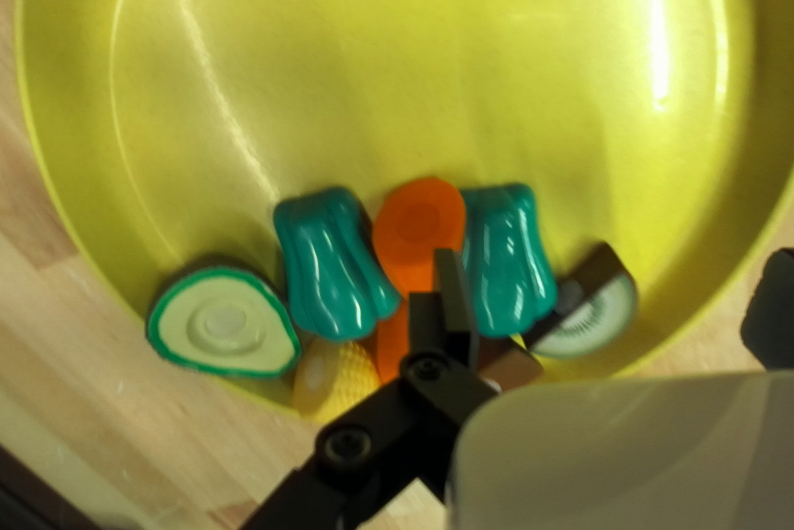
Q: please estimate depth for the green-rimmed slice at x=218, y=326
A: approx. 20.9 centimeters
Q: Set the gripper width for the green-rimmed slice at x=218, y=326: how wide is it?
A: approx. 5.4 centimeters
